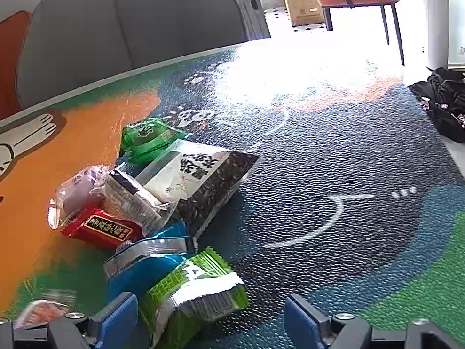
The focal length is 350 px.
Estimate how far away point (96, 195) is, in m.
0.253
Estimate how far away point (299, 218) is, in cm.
20.8
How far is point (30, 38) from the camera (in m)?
0.573
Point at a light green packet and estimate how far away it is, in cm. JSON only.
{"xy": [201, 290], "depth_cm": 16.6}
